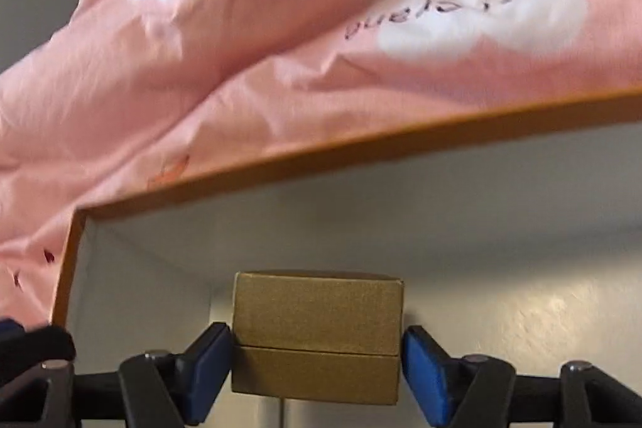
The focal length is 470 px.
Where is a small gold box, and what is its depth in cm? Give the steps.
Location: (313, 334)
Edge pixels: (234, 333), (399, 340)
Span in the image = sqrt((399 - 234)^2 + (340 - 333)^2) = 165 px
Real span: about 4.9 cm
Distance from the camera = focal length * real span / span in the image = 470 * 4.9 / 165 = 14.0 cm
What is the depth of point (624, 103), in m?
0.119
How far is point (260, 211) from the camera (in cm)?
19.4
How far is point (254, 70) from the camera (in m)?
0.306
